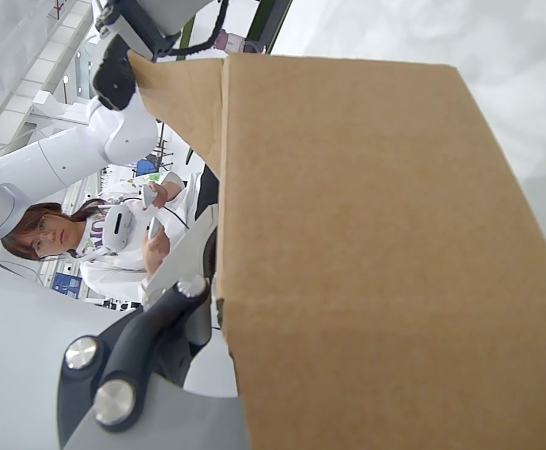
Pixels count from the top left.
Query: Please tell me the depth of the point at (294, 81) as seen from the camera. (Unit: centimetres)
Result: Roughly 8.9 centimetres.
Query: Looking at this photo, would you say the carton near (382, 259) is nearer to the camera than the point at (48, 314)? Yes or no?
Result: Yes.
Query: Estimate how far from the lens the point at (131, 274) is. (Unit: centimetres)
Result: Roughly 92.1 centimetres.
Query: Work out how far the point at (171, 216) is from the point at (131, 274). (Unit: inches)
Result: Roughly 9.3 inches.
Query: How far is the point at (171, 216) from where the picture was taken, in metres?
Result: Roughly 0.931 metres.
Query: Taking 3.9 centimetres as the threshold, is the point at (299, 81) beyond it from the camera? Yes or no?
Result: Yes.
